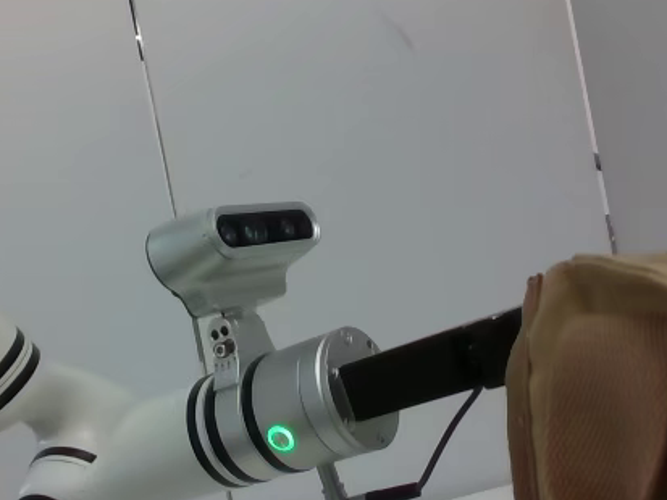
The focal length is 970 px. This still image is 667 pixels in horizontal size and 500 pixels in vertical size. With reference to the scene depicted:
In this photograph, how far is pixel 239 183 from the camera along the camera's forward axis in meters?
0.891

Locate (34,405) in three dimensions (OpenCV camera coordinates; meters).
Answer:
(-0.164, 0.086, 0.528)

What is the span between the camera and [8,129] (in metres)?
0.842

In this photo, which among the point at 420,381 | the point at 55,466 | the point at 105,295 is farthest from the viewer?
the point at 105,295

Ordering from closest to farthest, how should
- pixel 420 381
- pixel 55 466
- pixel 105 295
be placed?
pixel 420 381
pixel 55 466
pixel 105 295

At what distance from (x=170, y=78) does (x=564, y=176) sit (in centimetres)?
38.9

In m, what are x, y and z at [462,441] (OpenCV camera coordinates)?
(0.124, 0.184, 0.943)

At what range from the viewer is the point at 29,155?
0.846 meters

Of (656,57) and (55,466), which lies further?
(656,57)

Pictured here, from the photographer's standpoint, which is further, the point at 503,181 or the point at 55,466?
the point at 503,181

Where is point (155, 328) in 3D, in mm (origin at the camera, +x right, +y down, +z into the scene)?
(-160, 70, 870)

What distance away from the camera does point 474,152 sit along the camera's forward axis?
0.947 metres

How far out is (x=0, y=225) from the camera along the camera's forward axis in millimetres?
838

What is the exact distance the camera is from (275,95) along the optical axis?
0.900 m

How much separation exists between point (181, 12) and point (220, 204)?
0.174 meters

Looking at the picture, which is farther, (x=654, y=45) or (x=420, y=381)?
(x=654, y=45)

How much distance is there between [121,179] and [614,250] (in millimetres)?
483

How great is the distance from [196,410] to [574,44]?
0.633 m

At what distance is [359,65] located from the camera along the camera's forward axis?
0.920 meters

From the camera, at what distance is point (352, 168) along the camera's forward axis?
918 mm

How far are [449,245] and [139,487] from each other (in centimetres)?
49.4

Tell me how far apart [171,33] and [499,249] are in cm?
36.8

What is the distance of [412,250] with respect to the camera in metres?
0.931
